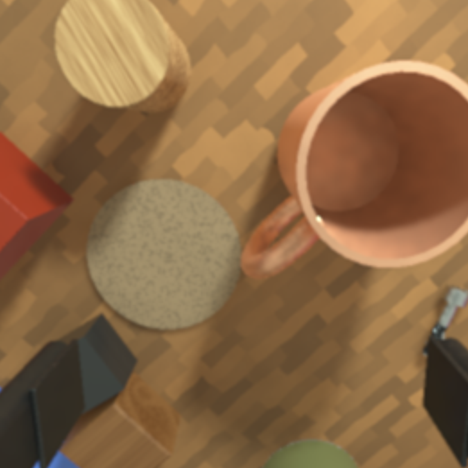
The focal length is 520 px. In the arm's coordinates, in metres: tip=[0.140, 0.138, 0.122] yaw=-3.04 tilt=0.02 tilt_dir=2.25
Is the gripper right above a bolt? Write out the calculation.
Bolt: pixel (447, 311)
Where the gripper would land: (249, 243)
Offset right in the picture ≈ 0.112 m
Offset up in the picture ≈ -0.038 m
Picture right, in the arm's axes = (cos(yaw), sin(yaw)) = (cos(-3.04), sin(-3.04)) = (-0.995, -0.101)
Picture up, in the arm's axes = (-sin(yaw), cos(yaw)) = (0.101, -0.995)
Move = offset right × picture right + offset up × picture up = 0.112 × (-0.995, -0.101) + (-0.038) × (0.101, -0.995) = (-0.115, 0.026) m
New position = tip + move = (0.140, 0.138) + (-0.115, 0.026) = (0.025, 0.164) m
Distance to move = √((-0.115)² + 0.026²) = 0.118 m
Lined up (within 0.02 m)? 0.118 ≥ 0.02, so no
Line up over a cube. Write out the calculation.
Cube: pixel (101, 359)
Where the gripper would land: (249, 243)
Offset right in the picture ≈ -0.079 m
Offset up in the picture ≈ -0.053 m
Picture right, in the arm's axes = (cos(yaw), sin(yaw)) = (cos(-3.04), sin(-3.04)) = (-0.995, -0.101)
Picture up, in the arm's axes = (-sin(yaw), cos(yaw)) = (0.101, -0.995)
Move = offset right × picture right + offset up × picture up = -0.079 × (-0.995, -0.101) + (-0.053) × (0.101, -0.995) = (0.073, 0.061) m
New position = tip + move = (0.140, 0.138) + (0.073, 0.061) = (0.213, 0.199) m
Distance to move = √(0.073² + 0.061²) = 0.095 m
Lined up to begin with (within 0.02 m)? 0.095 ≥ 0.02, so no
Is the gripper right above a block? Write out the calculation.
Block: pixel (124, 438)
Where the gripper would land: (249, 243)
Offset right in the picture ≈ -0.068 m
Offset up in the picture ≈ -0.096 m
Picture right, in the arm's axes = (cos(yaw), sin(yaw)) = (cos(-3.04), sin(-3.04)) = (-0.995, -0.101)
Picture up, in the arm's axes = (-sin(yaw), cos(yaw)) = (0.101, -0.995)
Move = offset right × picture right + offset up × picture up = -0.068 × (-0.995, -0.101) + (-0.096) × (0.101, -0.995) = (0.058, 0.102) m
New position = tip + move = (0.140, 0.138) + (0.058, 0.102) = (0.198, 0.240) m
Distance to move = √(0.058² + 0.102²) = 0.117 m
Lined up (within 0.02 m)? 0.117 ≥ 0.02, so no
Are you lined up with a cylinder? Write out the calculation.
Cylinder: pixel (121, 51)
Where the gripper would land: (249, 243)
Offset right in the picture ≈ -0.047 m
Offset up in the picture ≈ 0.090 m
Picture right, in the arm's axes = (cos(yaw), sin(yaw)) = (cos(-3.04), sin(-3.04)) = (-0.995, -0.101)
Picture up, in the arm's axes = (-sin(yaw), cos(yaw)) = (0.101, -0.995)
Move = offset right × picture right + offset up × picture up = -0.047 × (-0.995, -0.101) + 0.090 × (0.101, -0.995) = (0.056, -0.085) m
New position = tip + move = (0.140, 0.138) + (0.056, -0.085) = (0.196, 0.053) m
Distance to move = √(0.056² + (-0.085)²) = 0.102 m
Lined up (within 0.02 m)? 0.102 ≥ 0.02, so no
